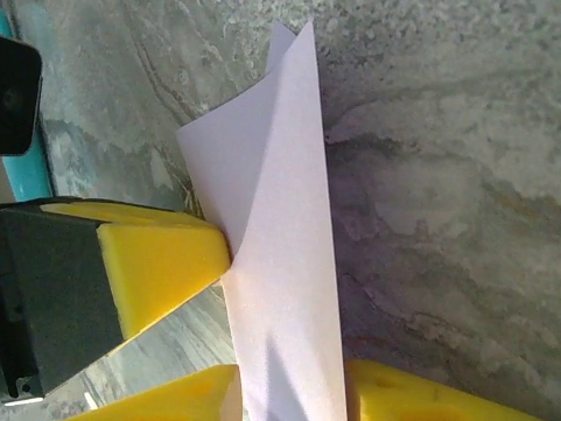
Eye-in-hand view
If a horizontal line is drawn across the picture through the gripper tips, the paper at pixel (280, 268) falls above it.
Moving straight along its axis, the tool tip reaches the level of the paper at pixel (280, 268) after 39 millimetres.
